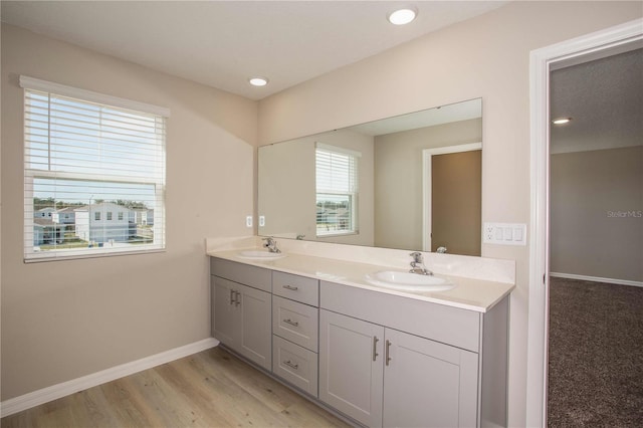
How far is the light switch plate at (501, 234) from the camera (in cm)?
167.7
